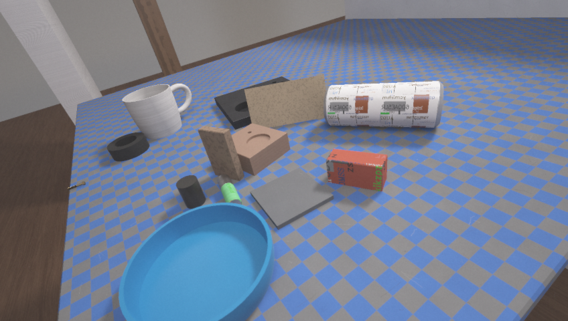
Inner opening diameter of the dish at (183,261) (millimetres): 105mm
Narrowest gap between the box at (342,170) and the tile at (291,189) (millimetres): 11mm
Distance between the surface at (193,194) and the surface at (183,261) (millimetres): 72mm
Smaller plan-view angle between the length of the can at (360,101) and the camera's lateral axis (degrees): 23°
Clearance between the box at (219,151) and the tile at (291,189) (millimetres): 30mm
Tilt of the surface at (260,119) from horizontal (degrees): 75°
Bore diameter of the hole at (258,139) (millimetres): 29mm
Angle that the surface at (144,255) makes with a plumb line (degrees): 3°
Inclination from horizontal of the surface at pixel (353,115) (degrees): 87°
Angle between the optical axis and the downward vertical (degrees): 57°
